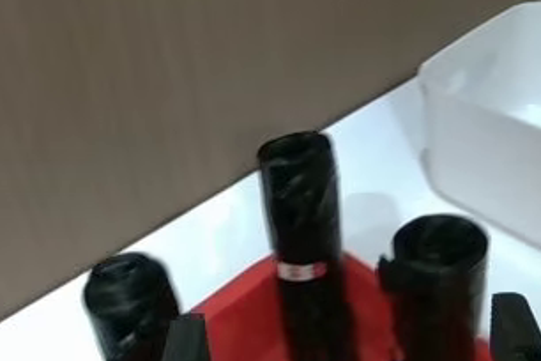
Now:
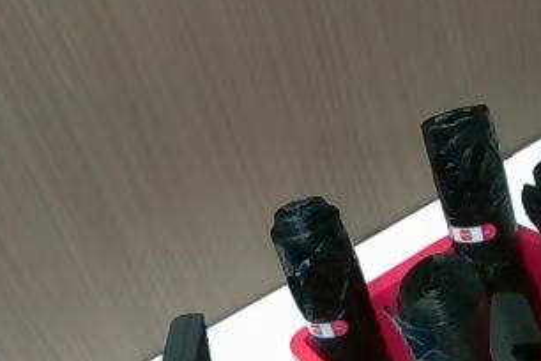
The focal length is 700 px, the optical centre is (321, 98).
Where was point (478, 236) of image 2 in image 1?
[307, 274]
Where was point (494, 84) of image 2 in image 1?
[305, 63]
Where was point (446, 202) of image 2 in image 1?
[278, 238]
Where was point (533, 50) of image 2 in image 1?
[346, 30]
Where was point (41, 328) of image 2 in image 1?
out of view
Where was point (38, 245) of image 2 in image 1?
out of view
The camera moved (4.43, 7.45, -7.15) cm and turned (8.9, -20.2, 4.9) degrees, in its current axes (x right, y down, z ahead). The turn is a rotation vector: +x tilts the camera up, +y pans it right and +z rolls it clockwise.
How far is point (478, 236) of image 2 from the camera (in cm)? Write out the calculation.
Match in image 1: (307, 274)
Lens distortion: small
Without the rotation = (307, 274) rotated by (-8.9, 20.2, -4.9) degrees = (592, 401)
Disparity in y = 401 − 236 = 165 px
Pixels from centre = 401 − 98 = 303 px
Depth = (focal length × move down − pixels from centre × move ahead) / disparity = (700 × 7.45 − 303 × (-7.15)) / 165 = (5215 − (-2166.45)) / 165 = 7381.45 / 165 = 44.7 cm
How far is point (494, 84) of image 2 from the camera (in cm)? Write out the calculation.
Match in image 1: (305, 63)
Lens distortion: small
Without the rotation = (305, 63) rotated by (-8.9, 20.2, -4.9) degrees = (563, 165)
Disparity in y = 165 − 84 = 81 px
Pixels from centre = 165 − 98 = 67 px
Depth = (focal length × move down − pixels from centre × move ahead) / disparity = (700 × 7.45 − 67 × (-7.15)) / 81 = (5215 − (-479.05)) / 81 = 5694.05 / 81 = 70.3 cm
